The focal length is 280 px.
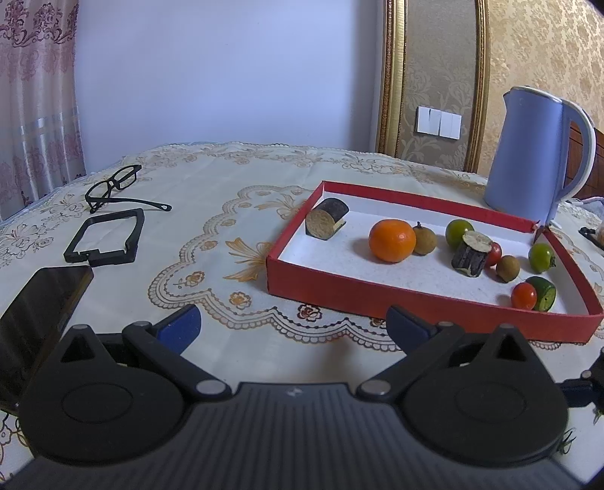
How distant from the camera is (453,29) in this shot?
637mm

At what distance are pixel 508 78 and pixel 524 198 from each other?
81.4 cm

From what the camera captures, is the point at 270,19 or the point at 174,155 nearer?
the point at 174,155

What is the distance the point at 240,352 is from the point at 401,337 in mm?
101

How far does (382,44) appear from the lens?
0.702 metres

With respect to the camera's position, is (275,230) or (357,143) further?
(357,143)

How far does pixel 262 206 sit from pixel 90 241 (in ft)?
0.722

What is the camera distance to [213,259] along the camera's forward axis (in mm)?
247

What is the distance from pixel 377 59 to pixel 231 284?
0.906 meters

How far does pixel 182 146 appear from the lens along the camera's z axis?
2.257ft

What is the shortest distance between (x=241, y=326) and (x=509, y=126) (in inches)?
19.71

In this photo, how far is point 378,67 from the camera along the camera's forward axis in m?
0.772

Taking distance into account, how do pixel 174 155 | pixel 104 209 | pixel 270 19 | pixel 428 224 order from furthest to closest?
1. pixel 270 19
2. pixel 174 155
3. pixel 104 209
4. pixel 428 224

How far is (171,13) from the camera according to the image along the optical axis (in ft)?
2.307

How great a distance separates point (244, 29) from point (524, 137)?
886 mm

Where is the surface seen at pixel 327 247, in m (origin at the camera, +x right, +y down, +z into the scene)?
(0.032, 0.008, 0.273)

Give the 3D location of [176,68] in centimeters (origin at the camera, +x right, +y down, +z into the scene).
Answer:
(-42.3, -61.1, 81.5)

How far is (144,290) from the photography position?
20.6cm

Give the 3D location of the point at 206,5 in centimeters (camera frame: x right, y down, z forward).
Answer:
(-30.7, -82.2, 70.0)

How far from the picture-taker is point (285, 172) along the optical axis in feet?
1.591

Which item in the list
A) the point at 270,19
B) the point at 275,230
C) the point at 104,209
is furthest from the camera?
the point at 270,19

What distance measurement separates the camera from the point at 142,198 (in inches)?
14.84

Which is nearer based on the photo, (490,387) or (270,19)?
(490,387)
